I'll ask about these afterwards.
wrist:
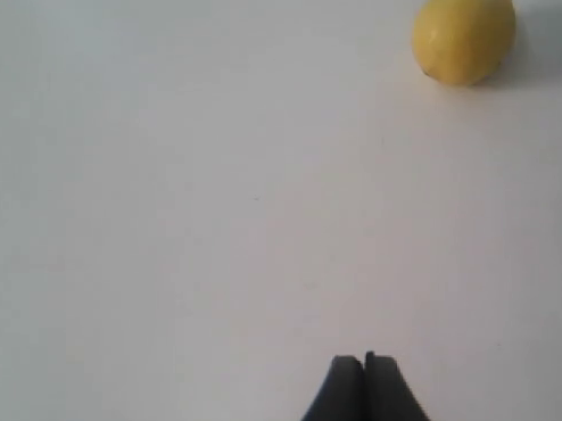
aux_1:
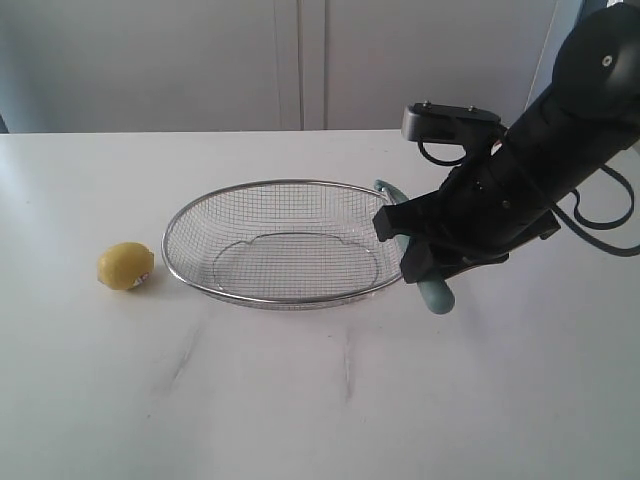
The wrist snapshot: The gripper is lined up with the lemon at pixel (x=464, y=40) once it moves 6.0 centimetres to the right and 7.0 centimetres up.
